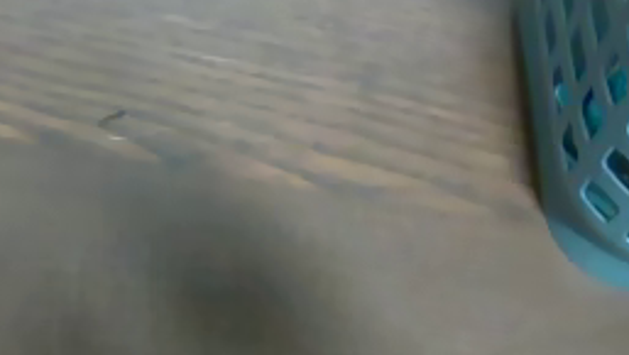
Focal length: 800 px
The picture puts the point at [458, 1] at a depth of 47 centimetres.
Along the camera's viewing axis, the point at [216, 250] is 35 centimetres out.
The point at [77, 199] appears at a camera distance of 35 centimetres.
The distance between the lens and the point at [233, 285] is 34 centimetres.
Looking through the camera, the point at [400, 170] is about 40 centimetres away.
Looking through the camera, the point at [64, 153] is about 36 centimetres away.
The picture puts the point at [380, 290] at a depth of 36 centimetres.
